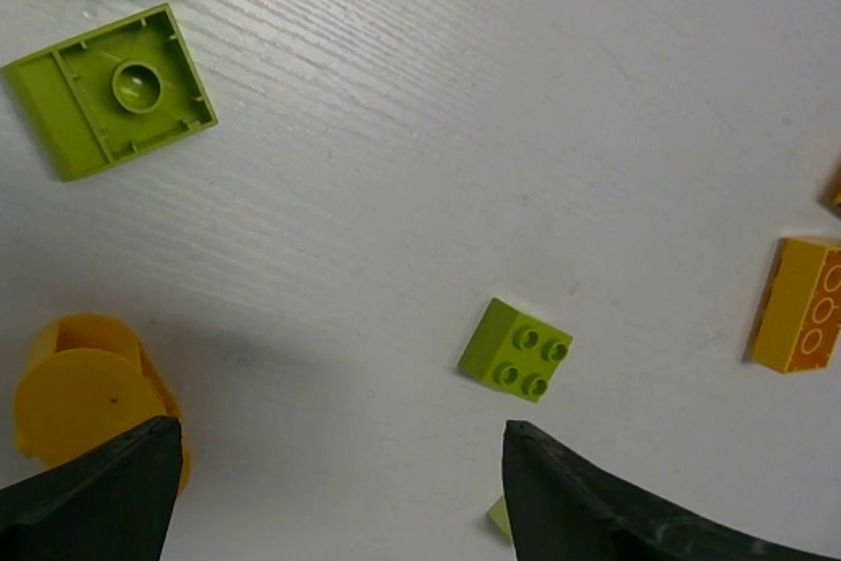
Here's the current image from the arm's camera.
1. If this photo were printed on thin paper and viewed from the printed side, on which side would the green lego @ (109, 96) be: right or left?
Left.
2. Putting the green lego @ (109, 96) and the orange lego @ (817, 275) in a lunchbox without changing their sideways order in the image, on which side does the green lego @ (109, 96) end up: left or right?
Left.
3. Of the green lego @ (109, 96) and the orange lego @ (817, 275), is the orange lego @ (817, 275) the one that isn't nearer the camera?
Yes.
